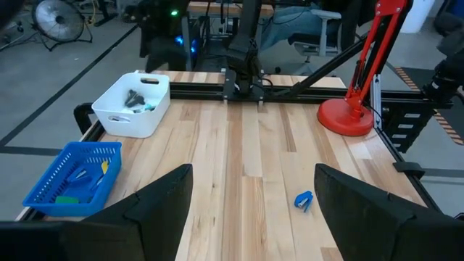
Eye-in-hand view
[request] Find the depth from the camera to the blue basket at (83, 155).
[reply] 50.0cm.
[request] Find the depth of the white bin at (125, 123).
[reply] 55.9cm.
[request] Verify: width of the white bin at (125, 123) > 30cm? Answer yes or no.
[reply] no
